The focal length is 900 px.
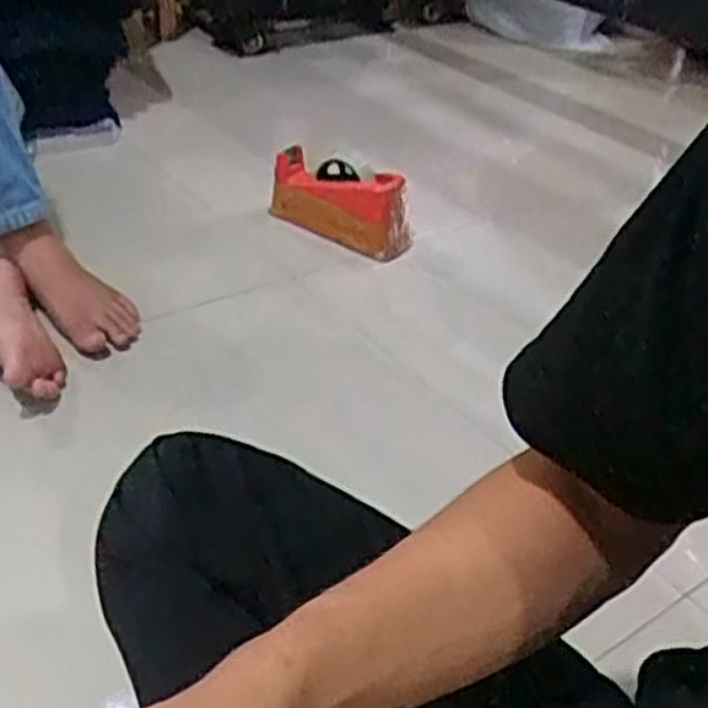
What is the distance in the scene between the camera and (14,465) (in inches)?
33.30

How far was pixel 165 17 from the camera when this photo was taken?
5.205ft

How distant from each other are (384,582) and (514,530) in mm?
75

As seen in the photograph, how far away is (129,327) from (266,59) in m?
0.963

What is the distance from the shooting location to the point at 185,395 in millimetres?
962

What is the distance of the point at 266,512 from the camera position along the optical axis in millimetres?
606

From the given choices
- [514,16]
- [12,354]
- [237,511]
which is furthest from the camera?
[514,16]

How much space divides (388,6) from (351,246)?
95.9 centimetres

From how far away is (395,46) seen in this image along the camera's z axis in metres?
1.980

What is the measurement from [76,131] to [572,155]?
3.716 ft

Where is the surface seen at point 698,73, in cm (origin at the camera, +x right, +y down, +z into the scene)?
(79.0, -64.4, 206.3)

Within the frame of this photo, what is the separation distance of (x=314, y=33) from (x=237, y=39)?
0.579 feet

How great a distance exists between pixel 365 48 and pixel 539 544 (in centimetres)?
163.8

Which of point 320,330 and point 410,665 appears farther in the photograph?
point 320,330

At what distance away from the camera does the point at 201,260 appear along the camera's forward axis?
44.37 inches

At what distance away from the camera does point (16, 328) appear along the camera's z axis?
0.919 m

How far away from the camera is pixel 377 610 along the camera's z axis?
388mm

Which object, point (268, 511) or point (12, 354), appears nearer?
point (268, 511)

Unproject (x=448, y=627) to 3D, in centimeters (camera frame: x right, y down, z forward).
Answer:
(4.2, 12.2, 40.7)

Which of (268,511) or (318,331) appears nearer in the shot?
(268,511)

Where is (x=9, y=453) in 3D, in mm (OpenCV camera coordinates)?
(-326, 94, 854)

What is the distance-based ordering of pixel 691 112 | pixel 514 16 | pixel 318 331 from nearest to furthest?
pixel 318 331 → pixel 514 16 → pixel 691 112

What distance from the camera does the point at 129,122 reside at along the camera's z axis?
1.387 m
